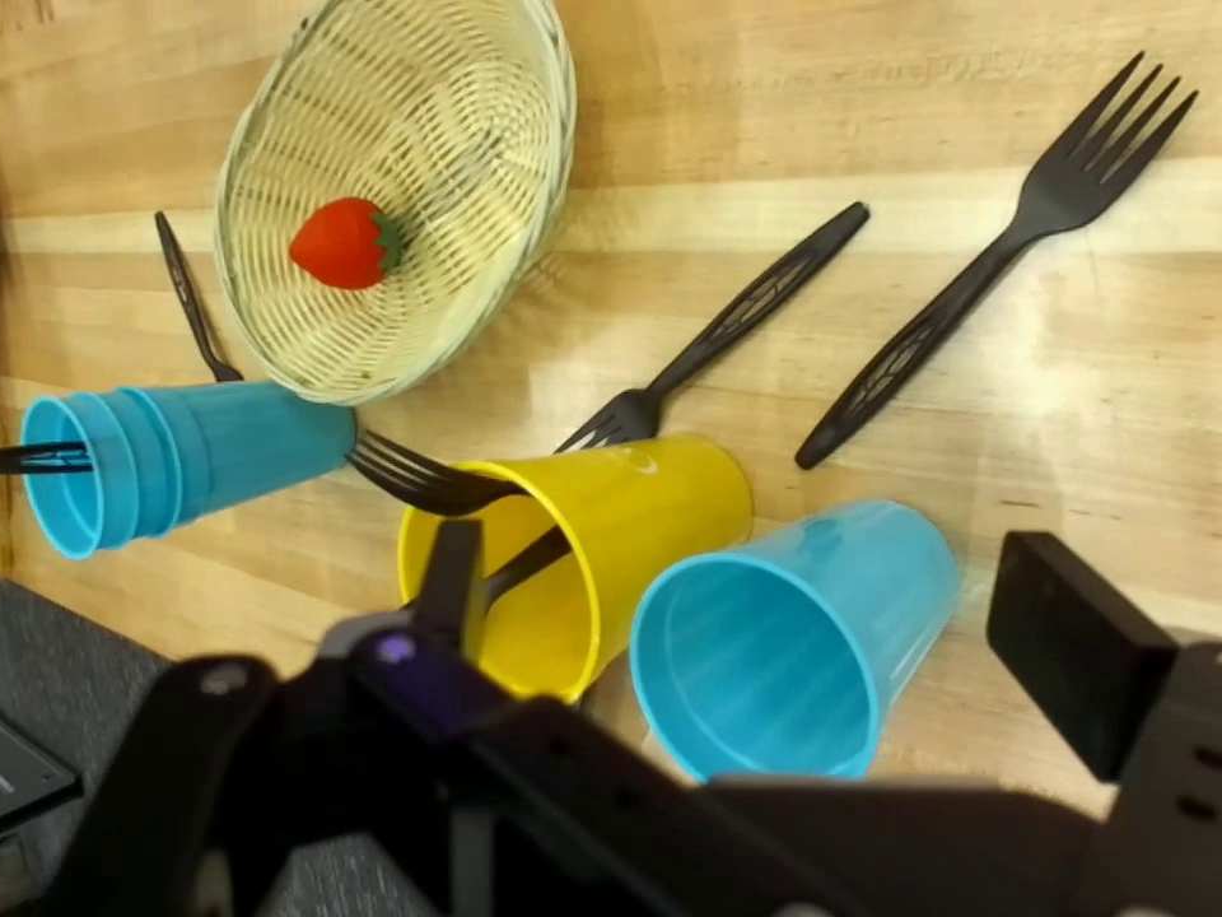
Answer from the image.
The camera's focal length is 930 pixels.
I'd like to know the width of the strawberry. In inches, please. 1.8 inches
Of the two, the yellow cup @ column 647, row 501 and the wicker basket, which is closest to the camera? the yellow cup
